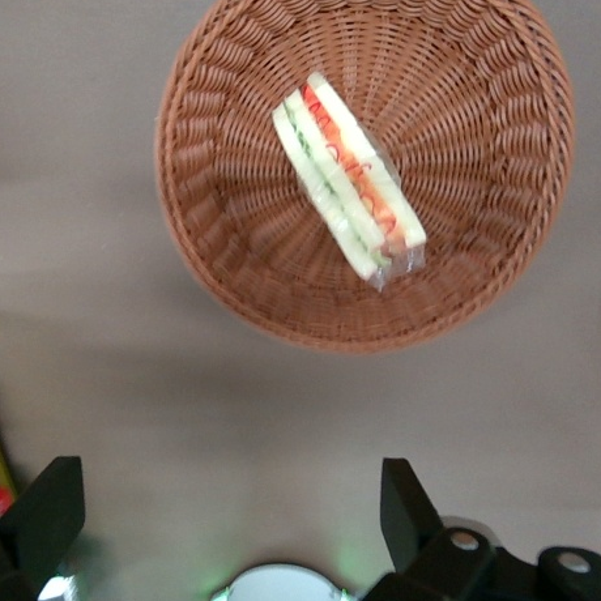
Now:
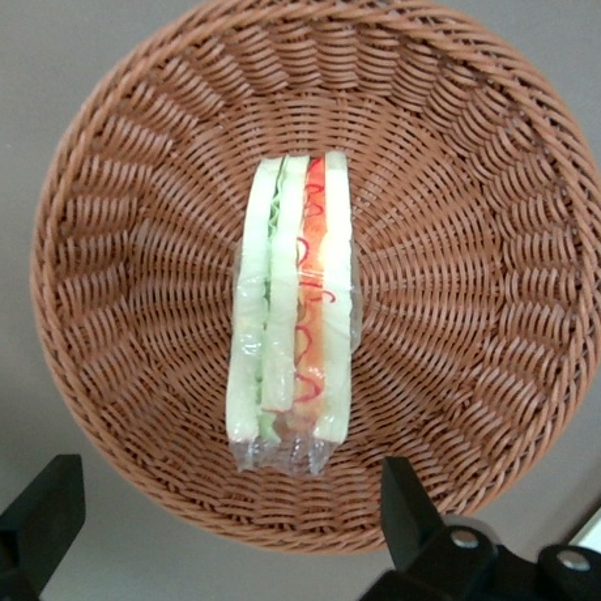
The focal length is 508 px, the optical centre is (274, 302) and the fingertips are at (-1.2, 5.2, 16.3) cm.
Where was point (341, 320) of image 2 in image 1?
[382, 175]
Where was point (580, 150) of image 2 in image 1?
out of view
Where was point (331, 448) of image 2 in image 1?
[421, 248]
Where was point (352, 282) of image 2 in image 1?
[374, 149]
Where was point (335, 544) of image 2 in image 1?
[473, 307]
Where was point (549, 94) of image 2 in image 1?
out of view
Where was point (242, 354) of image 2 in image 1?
[341, 231]
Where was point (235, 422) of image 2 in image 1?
[361, 268]
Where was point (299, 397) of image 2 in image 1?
[385, 232]
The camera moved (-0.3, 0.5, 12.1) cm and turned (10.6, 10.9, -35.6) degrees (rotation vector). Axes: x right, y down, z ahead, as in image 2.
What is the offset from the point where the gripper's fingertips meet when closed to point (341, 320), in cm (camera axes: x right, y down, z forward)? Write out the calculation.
In image 1: (382, 175)
Lens distortion: small
With the camera's turn undone = (382, 175) rotated by (-10.6, -10.9, 35.6) degrees = (312, 322)
Shift in x = 312 - 341 = -29 px
Pixels from centre = 312 - 274 = 38 px
Depth = (focal length * move right - pixels from centre * move ahead) / shift = (508 * (-0.3) - 38 * 12.1) / (-29) = (-152.4 - 459.8) / (-29) = -612.2 / (-29) = 21.1 cm
Right of the camera = (x - centre x) * depth / focal length = (341 - 274) * 21.1 / 508 = 2.8 cm
Down from the camera = (y - centre y) * depth / focal length = (320 - 302) * 21.1 / 508 = 0.7 cm
Offset = (right, down, depth) - fingertips = (2.8, 0.7, 21.1) - (-1.2, 5.2, 16.3) = (4.0, -4.5, 4.8) cm
Would the fingertips close on that exact spot? no
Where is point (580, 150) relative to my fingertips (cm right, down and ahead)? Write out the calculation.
In image 1: out of view, so can't triangulate
Estimated depth ≈ 22.6 cm
Right of the camera ≈ 13.8 cm
Down from the camera ≈ -6.8 cm
Offset = (right, down, depth) - fingertips = (13.8, -6.8, 22.6) - (-1.2, 5.2, 16.3) = (15.0, -12.0, 6.3) cm
Would the fingertips close on that exact spot? no
